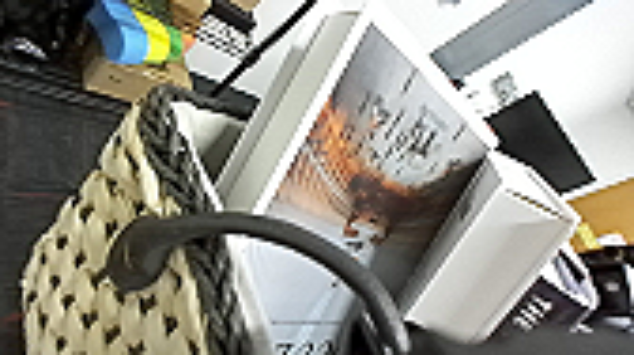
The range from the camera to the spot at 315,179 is 198 millimetres.
